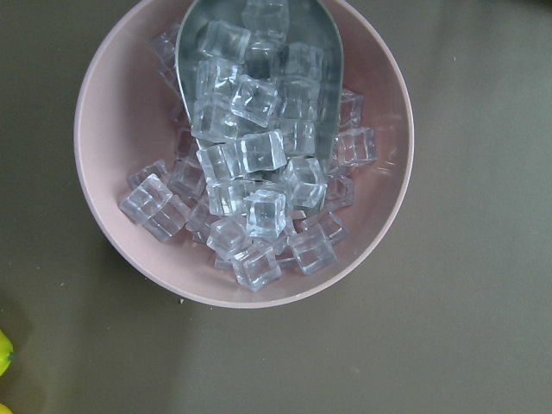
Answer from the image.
> Is the point at (34, 310) nearer to the camera than the point at (383, 53), or the other way round?
point at (383, 53)
> distance camera the point at (294, 16)
Measure in centimetres.
23.7
> Quick one: the point at (170, 348) or the point at (114, 58), which is farther out from the camera?
point at (170, 348)
> please estimate depth for the point at (448, 162)
Measure in centimetres.
33.7
> Please tell me the depth of the point at (520, 310) as seen from the camera. Measure in centimetres.
34.3
